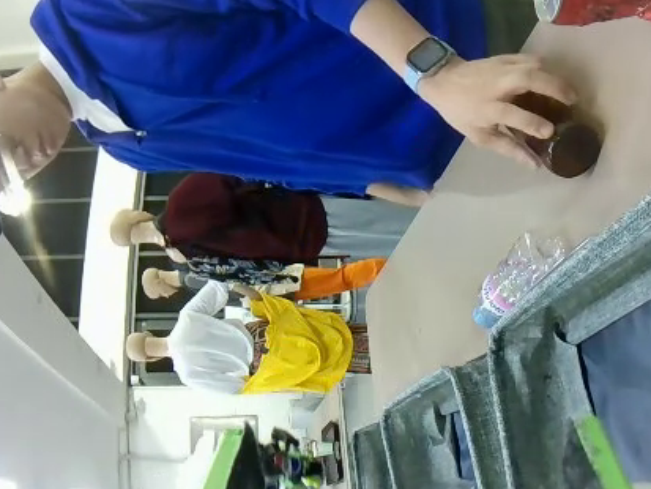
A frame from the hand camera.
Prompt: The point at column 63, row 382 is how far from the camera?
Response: 387.3 centimeters

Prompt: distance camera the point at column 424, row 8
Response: 68.3 centimeters

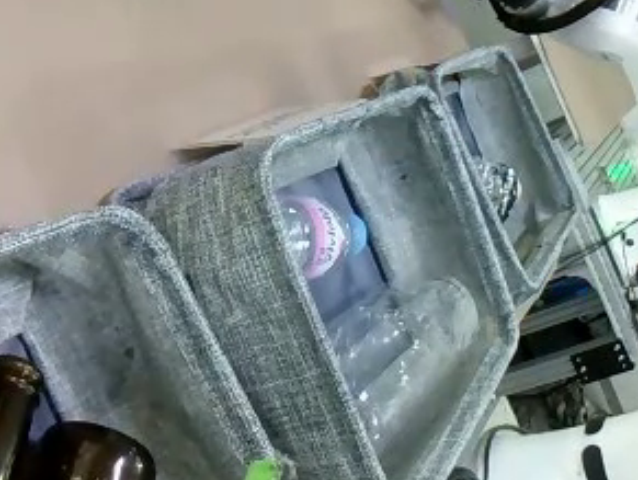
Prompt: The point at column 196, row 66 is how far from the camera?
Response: 55.8 centimeters

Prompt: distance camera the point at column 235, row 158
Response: 38.6 centimeters

